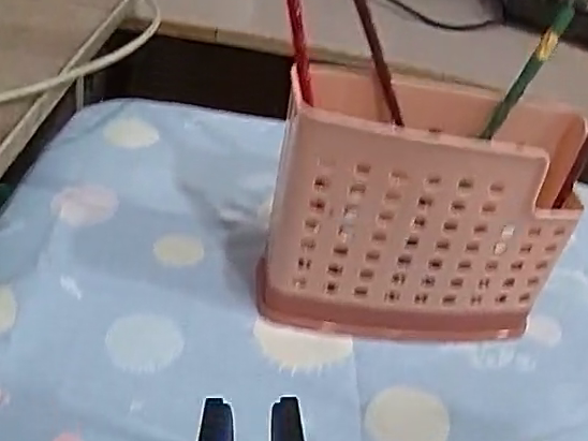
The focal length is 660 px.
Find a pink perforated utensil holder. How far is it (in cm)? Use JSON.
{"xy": [424, 233], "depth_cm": 35.9}
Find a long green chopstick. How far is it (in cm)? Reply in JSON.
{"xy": [549, 34], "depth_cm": 35.4}
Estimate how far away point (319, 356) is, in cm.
39.1
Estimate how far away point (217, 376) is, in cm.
37.1
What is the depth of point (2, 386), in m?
0.342
